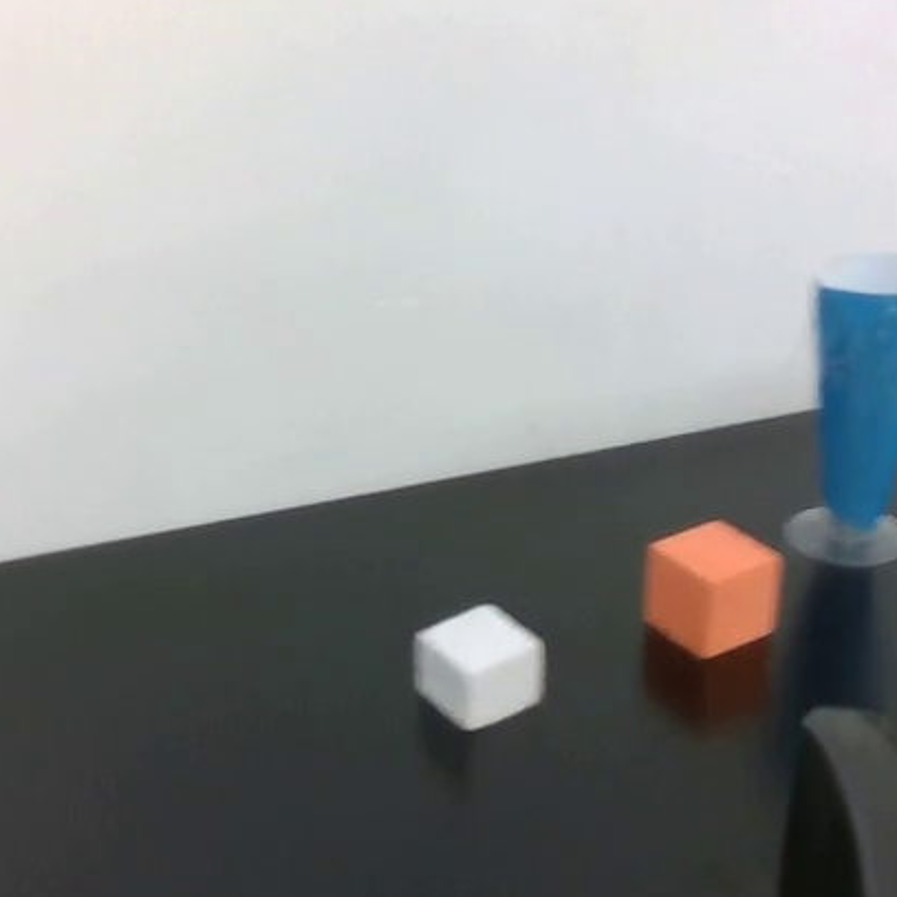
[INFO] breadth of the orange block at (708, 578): 5.3 cm
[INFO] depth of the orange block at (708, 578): 52.4 cm
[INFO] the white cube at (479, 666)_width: 5.3 cm
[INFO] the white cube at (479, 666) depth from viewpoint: 49.6 cm
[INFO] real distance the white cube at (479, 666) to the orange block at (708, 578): 10.0 cm
